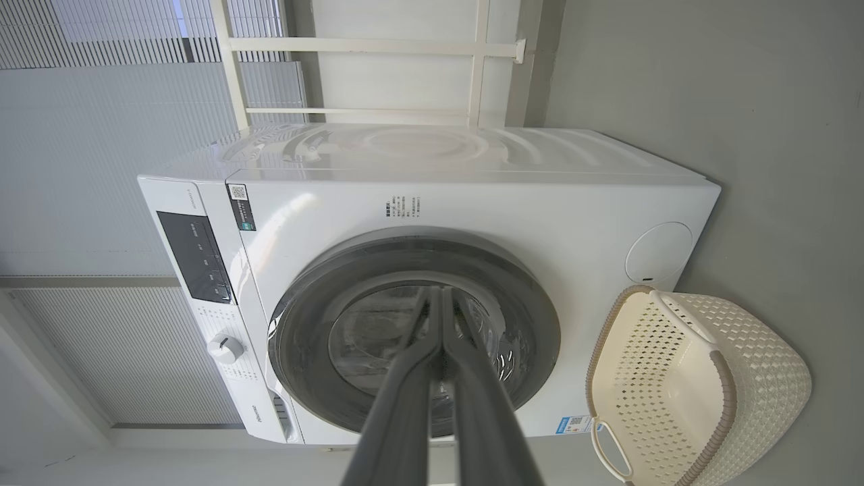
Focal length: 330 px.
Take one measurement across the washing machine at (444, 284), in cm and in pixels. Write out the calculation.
Actual size ≈ 73.8 cm
Endpoints: (181, 284), (675, 284)
Size in pixels = 675 − 181 = 494 px
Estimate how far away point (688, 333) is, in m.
0.35
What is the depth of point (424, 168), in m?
0.45
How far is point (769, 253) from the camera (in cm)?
38.3
